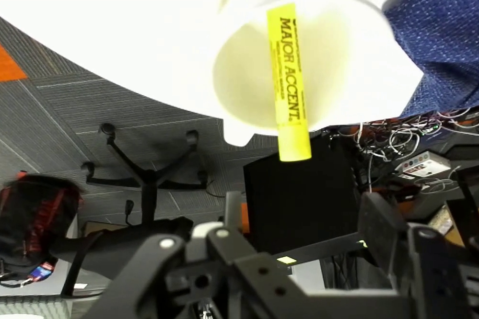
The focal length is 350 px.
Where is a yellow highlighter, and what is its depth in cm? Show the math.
Pixel: (289, 81)
Opposite edges: (273, 84), (302, 81)
Size in the image = sqrt((302 - 273)^2 + (84 - 81)^2) = 29 px
Physical size: about 1.5 cm
Distance = focal length * physical size / size in the image = 350 * 1.5 / 29 = 18.1 cm
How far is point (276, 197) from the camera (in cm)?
170.9
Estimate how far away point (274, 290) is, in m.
0.088
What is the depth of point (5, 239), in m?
1.685
